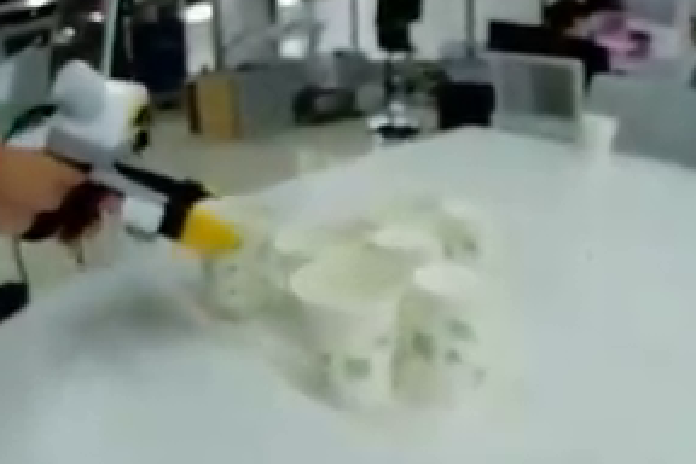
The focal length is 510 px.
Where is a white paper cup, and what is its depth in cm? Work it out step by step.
Location: (346, 291)
Edges: (348, 247), (348, 407)
Span in the image = 407 - 247 = 160 px
True span: about 10.8 cm
Depth = focal length * true span / span in the image = 510 * 10.8 / 160 = 34.4 cm
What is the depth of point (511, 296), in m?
0.457
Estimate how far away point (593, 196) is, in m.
0.720
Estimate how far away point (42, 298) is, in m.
0.490
